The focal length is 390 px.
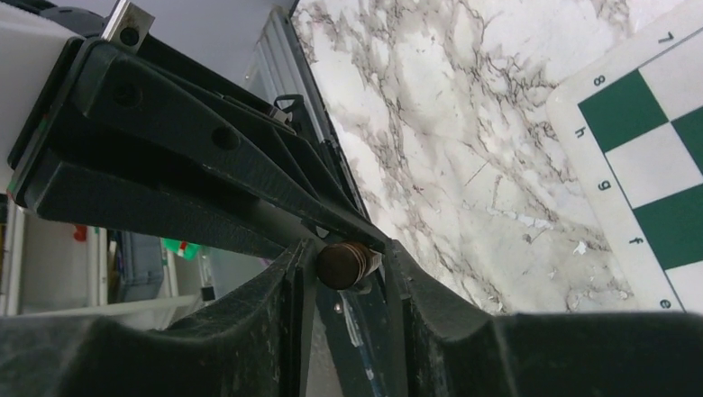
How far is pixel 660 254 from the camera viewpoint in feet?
0.69

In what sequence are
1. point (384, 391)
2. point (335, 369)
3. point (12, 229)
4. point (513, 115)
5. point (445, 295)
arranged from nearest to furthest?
point (445, 295) < point (513, 115) < point (384, 391) < point (335, 369) < point (12, 229)

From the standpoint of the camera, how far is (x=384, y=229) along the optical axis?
0.41 m

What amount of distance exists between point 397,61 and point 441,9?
2.56 inches

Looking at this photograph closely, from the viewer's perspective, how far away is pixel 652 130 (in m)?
0.21

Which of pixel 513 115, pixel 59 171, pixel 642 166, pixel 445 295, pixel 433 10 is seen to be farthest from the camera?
pixel 433 10

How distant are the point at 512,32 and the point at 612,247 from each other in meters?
0.17

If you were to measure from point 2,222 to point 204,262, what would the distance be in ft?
5.33

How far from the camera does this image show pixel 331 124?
49.7 cm

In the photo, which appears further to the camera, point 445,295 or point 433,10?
point 433,10

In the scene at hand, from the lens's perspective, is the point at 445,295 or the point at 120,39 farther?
the point at 120,39

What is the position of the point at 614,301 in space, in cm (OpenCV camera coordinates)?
(15.9, 6.2, 23.0)

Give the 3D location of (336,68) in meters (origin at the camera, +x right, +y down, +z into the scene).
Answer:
(-0.018, -0.160, 0.483)

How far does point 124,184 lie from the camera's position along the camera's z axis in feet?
0.43

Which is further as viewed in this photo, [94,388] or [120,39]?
[120,39]

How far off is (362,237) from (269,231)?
0.04 m

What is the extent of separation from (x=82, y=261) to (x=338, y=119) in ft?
6.74

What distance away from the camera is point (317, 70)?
0.52 meters

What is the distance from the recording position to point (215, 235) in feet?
0.49

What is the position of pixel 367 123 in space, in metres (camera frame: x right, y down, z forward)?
(0.018, -0.082, 0.431)

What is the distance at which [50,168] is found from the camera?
4.79 inches

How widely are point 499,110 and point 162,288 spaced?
207.9cm

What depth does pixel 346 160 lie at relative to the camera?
0.47m
